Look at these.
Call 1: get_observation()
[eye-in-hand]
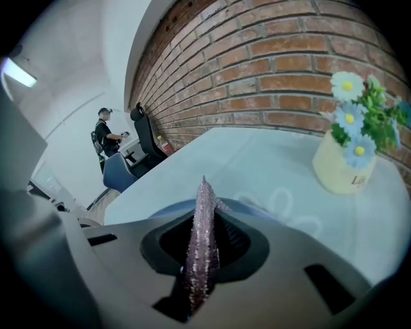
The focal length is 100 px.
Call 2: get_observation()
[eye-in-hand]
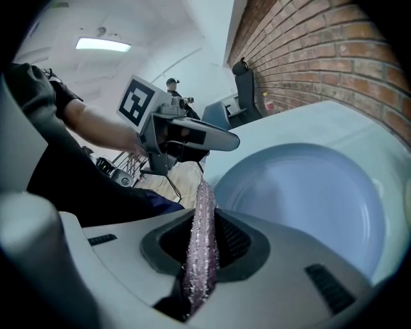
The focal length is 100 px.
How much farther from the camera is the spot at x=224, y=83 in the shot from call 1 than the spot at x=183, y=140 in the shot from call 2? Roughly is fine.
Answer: 18 centimeters
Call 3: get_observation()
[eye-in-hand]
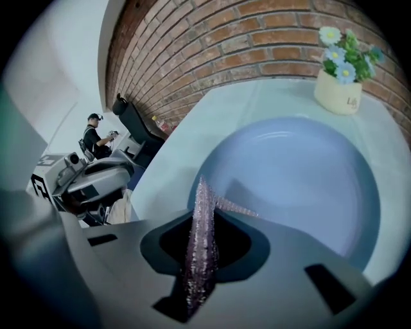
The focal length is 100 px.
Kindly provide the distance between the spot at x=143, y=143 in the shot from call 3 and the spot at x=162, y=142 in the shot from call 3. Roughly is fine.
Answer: 24 centimeters
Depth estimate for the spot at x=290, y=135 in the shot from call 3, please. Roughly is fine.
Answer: 12 centimeters
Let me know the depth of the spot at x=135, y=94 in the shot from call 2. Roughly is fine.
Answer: 10 centimeters
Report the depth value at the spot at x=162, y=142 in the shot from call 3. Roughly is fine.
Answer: 107 centimeters
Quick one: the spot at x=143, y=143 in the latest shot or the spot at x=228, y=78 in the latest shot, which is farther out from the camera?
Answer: The spot at x=143, y=143 in the latest shot
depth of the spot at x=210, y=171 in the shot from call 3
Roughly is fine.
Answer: 15 centimeters
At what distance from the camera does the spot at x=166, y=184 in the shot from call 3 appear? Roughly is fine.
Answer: 21 centimeters
